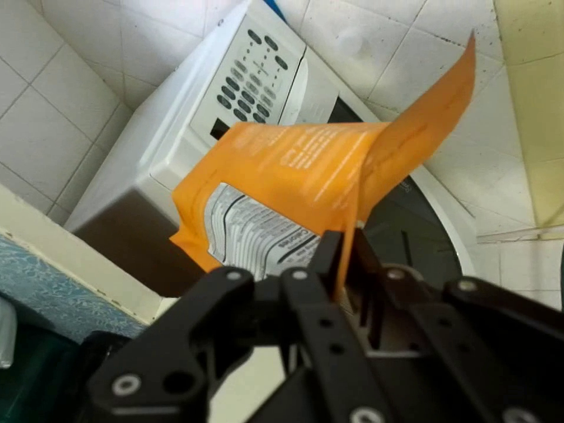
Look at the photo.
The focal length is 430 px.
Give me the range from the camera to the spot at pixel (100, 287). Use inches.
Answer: Looks like 10.5 inches.
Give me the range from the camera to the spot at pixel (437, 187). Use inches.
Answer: Looks like 23.5 inches.
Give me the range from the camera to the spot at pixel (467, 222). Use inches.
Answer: Looks like 25.1 inches.
